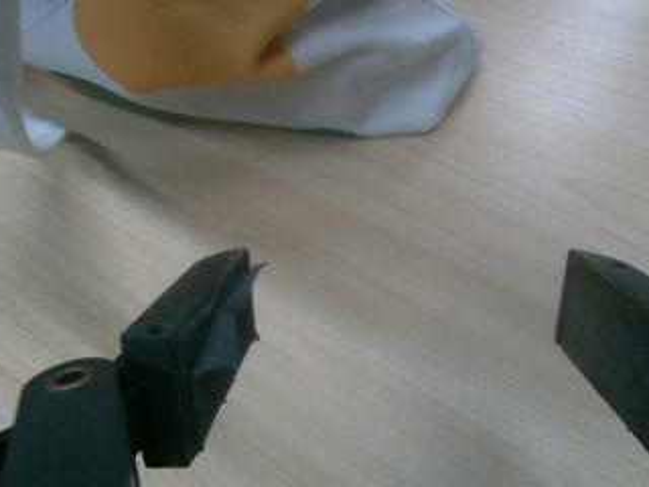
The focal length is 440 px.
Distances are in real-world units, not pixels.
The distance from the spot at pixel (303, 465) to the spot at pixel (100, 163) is 0.174m.
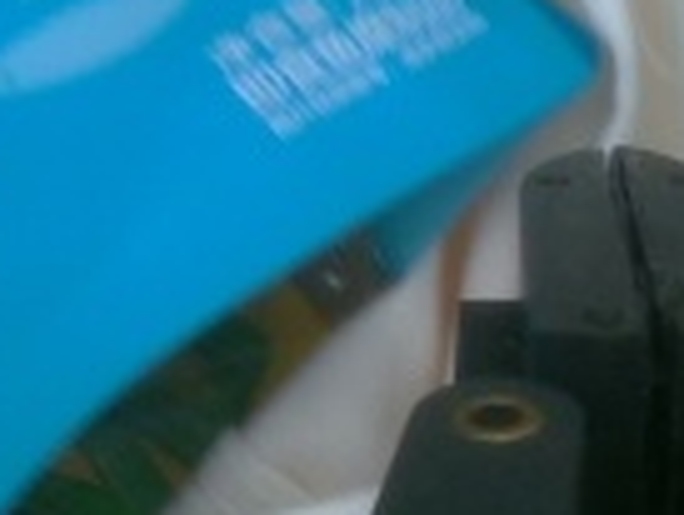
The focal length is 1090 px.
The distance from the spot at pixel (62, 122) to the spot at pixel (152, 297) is 0.031m.
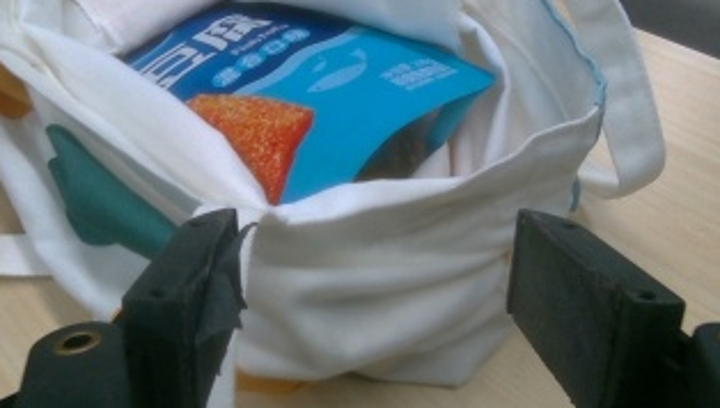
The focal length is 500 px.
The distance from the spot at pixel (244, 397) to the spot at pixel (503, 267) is 0.127m.
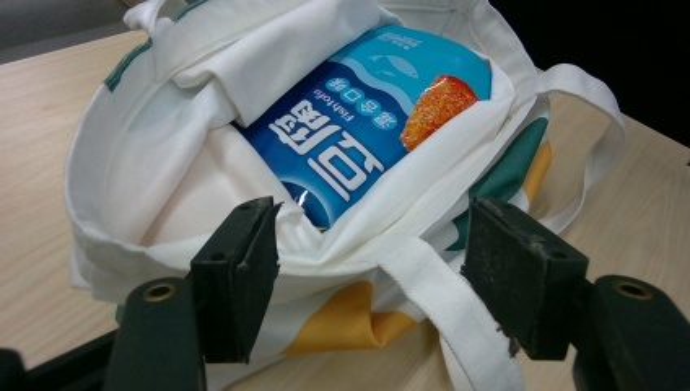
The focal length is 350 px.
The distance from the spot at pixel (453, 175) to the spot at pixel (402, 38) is 0.141m.
